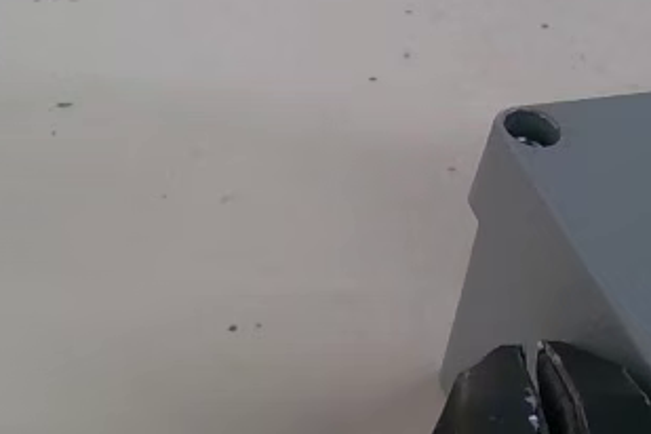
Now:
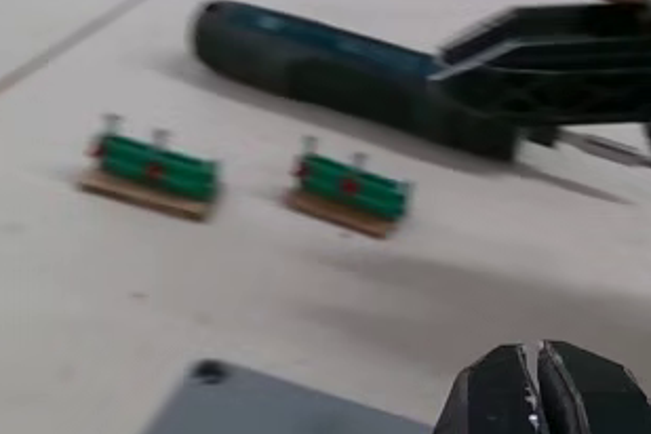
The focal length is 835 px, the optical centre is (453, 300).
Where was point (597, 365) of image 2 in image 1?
on the gripper
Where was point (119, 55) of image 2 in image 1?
out of view
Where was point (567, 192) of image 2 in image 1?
out of view
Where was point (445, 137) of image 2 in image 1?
out of view
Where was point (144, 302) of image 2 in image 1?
[477, 3]
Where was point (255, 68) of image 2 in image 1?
out of view
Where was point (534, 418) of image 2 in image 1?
on the gripper
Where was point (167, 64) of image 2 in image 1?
out of view
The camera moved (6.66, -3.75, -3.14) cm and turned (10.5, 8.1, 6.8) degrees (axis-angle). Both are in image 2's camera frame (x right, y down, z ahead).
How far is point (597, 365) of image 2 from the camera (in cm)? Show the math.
Match in image 1: it moves with the camera, so can't triangulate
Depth by eye ≈ 8.2 cm
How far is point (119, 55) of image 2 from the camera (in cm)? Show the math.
Match in image 1: out of view, so can't triangulate
Depth by eye ≈ 39.4 cm
